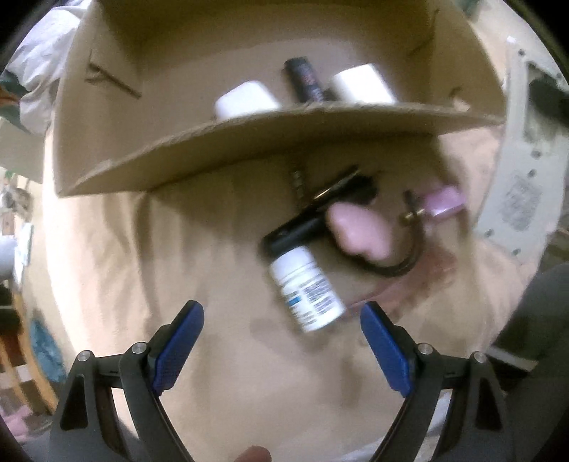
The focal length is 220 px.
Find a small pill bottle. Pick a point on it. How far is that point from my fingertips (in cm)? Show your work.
Where the fingertips would meet: at (281, 299), depth ≈ 13.1 cm
Small pill bottle: at (309, 294), depth ≈ 12.6 cm
Ahead = object depth − fingertip depth = 12.6 − 13.1 = -0.5 cm
Right of the fingertips ≈ 1.6 cm
Down from the fingertips ≈ -0.4 cm
Straight-line distance = √(ahead² + right² + down²) = √((-0.5)² + 1.6² + (-0.4)²) = 1.7 cm
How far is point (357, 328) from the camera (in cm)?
13.8
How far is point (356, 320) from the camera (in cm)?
13.9
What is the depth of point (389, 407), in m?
0.127
